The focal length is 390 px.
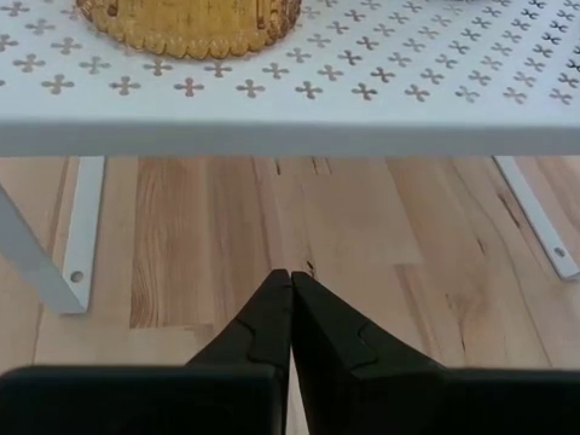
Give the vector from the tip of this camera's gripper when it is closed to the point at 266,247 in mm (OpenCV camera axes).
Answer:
(-14, -2, 121)

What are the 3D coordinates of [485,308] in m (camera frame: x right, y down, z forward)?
(0.113, 0.053, 0.240)

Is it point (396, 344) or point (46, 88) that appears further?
point (46, 88)

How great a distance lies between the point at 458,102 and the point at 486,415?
0.10 metres

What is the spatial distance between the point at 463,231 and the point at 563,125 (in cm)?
15.6

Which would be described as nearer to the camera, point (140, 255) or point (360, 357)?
point (360, 357)

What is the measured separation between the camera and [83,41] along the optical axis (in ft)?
0.33

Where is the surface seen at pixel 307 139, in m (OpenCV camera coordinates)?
(0.004, -0.020, 0.104)

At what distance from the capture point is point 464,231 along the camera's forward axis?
0.27 metres

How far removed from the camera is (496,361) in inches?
8.80

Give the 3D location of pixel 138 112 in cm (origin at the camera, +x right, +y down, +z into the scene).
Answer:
(-3.6, -2.5, 9.1)

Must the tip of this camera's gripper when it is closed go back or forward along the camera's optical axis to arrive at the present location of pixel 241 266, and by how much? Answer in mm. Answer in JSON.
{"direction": "forward", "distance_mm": 112}

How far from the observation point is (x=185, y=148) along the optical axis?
0.321 feet

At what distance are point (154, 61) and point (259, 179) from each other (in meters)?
0.16

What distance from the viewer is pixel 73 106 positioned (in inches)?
3.46

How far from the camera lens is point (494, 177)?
0.30 m

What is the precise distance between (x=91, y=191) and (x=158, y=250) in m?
0.06

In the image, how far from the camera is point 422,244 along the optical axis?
25.5 cm

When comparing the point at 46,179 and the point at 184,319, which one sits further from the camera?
the point at 46,179

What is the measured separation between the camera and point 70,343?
0.590ft

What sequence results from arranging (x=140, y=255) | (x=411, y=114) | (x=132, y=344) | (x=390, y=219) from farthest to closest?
(x=390, y=219)
(x=140, y=255)
(x=132, y=344)
(x=411, y=114)

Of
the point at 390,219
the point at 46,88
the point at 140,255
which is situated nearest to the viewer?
the point at 46,88

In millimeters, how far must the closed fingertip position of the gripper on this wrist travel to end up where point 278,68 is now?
61

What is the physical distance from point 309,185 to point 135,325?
0.14m

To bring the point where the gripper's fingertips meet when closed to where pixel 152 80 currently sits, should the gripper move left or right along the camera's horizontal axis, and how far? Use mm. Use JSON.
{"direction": "left", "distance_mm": 35}

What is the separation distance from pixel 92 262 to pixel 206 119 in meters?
0.15

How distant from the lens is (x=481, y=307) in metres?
0.24
